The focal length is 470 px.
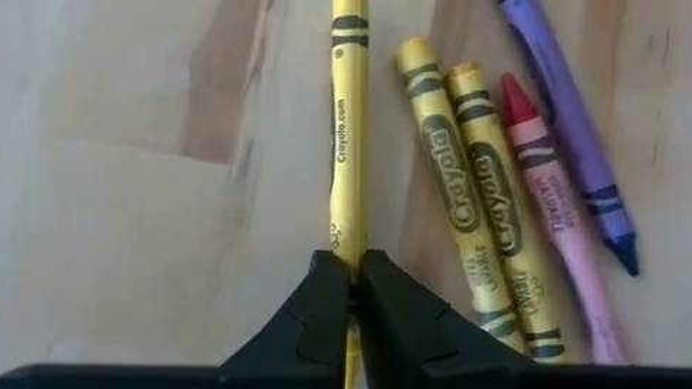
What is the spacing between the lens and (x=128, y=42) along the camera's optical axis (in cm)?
10.1

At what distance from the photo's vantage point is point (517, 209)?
0.370 ft

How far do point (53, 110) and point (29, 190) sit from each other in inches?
0.71

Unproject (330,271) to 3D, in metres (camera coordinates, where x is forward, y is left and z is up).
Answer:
(0.091, 0.003, -0.015)

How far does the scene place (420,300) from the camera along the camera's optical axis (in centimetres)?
7.9

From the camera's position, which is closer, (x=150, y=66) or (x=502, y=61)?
(x=150, y=66)

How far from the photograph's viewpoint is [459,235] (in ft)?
0.359

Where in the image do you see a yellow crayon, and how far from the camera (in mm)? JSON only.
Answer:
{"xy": [346, 120], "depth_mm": 100}

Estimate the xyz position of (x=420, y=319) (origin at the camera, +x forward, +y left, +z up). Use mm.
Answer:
(73, -11, -19)

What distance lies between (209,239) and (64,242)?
0.031 meters

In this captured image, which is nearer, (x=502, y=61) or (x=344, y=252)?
(x=344, y=252)

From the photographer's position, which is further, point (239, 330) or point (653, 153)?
point (653, 153)

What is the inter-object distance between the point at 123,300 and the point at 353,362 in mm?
51

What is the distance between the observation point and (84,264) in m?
0.095

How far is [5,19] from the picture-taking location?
0.095 metres

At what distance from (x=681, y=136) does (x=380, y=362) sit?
0.116 meters

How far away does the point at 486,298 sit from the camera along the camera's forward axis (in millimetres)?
110

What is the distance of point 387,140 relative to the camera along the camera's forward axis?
11.1cm
